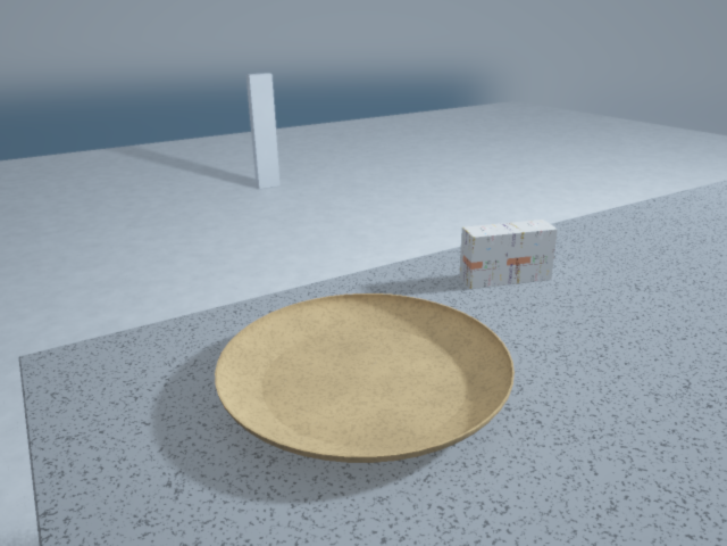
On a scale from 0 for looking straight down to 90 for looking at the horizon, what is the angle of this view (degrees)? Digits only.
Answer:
66
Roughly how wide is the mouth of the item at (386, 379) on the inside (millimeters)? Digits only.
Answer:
267
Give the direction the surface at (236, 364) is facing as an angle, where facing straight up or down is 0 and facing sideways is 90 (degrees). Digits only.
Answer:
28
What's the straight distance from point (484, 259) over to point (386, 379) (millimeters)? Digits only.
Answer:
243
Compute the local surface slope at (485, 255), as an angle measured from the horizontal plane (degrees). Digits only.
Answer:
90
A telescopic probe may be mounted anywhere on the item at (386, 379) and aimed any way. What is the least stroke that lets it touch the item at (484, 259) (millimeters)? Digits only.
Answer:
102
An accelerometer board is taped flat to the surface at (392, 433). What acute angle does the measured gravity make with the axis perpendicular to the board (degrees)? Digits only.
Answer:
0
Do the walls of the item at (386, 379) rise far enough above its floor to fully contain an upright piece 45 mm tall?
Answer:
No.
